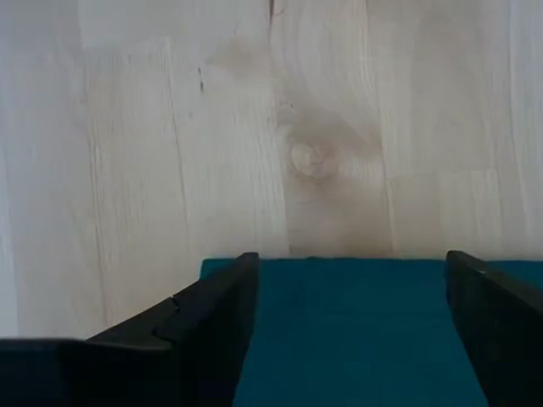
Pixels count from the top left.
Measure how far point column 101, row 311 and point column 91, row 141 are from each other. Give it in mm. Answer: 81 mm
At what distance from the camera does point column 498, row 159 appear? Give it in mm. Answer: 146 mm
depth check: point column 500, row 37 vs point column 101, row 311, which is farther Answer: point column 101, row 311
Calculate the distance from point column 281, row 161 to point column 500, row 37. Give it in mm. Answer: 108 mm
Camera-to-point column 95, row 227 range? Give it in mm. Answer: 183 mm
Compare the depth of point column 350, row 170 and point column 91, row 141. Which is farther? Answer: point column 91, row 141
